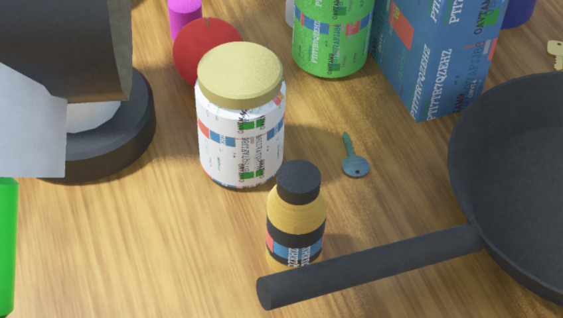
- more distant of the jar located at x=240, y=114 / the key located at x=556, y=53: The key
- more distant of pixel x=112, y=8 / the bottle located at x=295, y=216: The bottle located at x=295, y=216
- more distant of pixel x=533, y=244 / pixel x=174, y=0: Pixel x=174, y=0
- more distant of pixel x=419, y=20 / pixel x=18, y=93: Pixel x=419, y=20
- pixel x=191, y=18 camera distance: 74.3 cm
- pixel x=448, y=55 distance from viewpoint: 65.1 cm
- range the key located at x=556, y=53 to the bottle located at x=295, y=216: 36.7 cm
